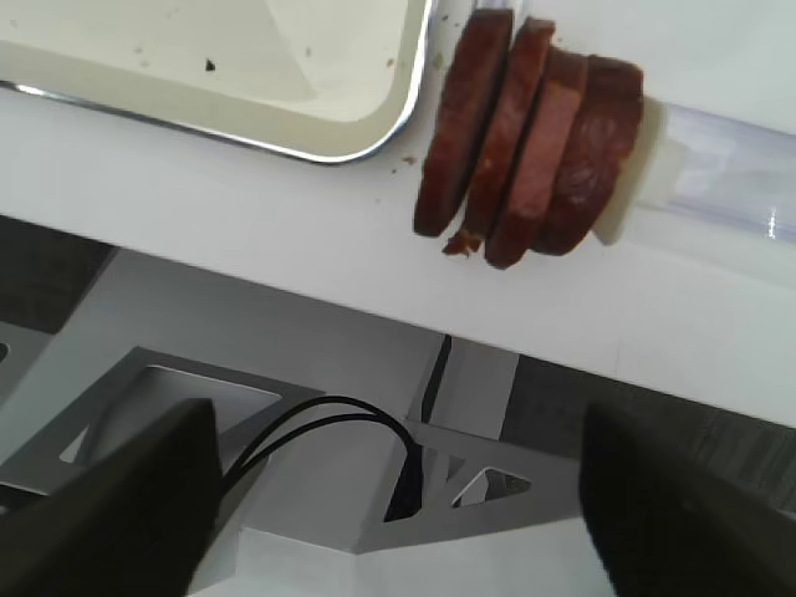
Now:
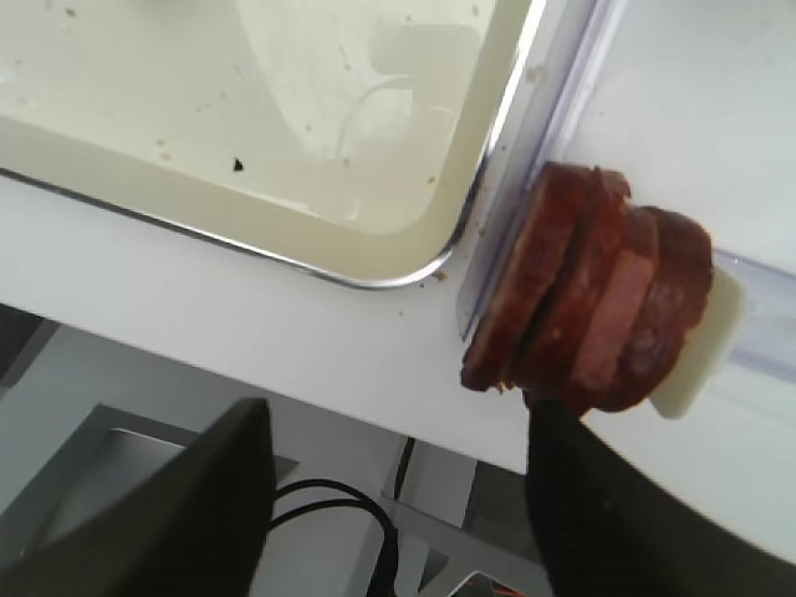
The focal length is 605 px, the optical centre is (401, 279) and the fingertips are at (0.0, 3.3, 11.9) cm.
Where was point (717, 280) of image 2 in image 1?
[646, 110]
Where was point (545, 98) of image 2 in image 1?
out of view
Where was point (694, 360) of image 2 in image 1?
[630, 187]
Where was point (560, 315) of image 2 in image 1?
[489, 145]
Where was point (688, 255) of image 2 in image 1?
[618, 89]
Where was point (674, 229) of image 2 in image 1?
[607, 68]
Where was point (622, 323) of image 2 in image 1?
[553, 153]
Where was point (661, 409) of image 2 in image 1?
[602, 238]
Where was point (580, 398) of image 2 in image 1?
[518, 231]
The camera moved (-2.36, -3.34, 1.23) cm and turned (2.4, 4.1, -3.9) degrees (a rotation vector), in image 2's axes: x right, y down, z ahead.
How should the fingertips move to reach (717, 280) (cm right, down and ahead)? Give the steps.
Match in image 1: (646, 110)
Lens distortion: small
With the camera's turn undone = (646, 110) rotated by (-2.4, -4.1, 3.9) degrees = (604, 156)
Shift in y = 156 - 280 = -124 px
Pixels from centre = 156 - 279 = -123 px
Depth = (focal length × move down - pixels from centre × move ahead) / shift = (605 × (-3.34) - (-123) × 1.23) / (-124) = (-2020.7 - (-151.29)) / (-124) = -1869.41 / (-124) = 15.1 cm
Right of the camera = (x - centre x) × depth / focal length = (717 - 401) × 15.1 / 605 = 7.9 cm
Down from the camera = (y - centre y) × depth / focal length = (280 - 279) × 15.1 / 605 = 0.0 cm
From the fingertips = (right, down, depth) - fingertips = (7.9, 0.0, 15.1) - (0.0, 3.3, 11.9) = (7.9, -3.3, 3.2) cm
Between the fingers? no
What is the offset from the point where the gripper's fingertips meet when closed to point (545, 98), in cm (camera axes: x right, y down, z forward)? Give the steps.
Match in image 1: out of view, so can't triangulate
Depth by eye ≈ 18.8 cm
Right of the camera = (x - centre x) × depth / focal length = (545 - 401) × 18.8 / 605 = 4.5 cm
Down from the camera = (y - centre y) × depth / focal length = (98 - 279) × 18.8 / 605 = -5.6 cm
From the fingertips = (right, down, depth) - fingertips = (4.5, -5.6, 18.8) - (0.0, 3.3, 11.9) = (4.5, -8.9, 6.9) cm
Between the fingers? no
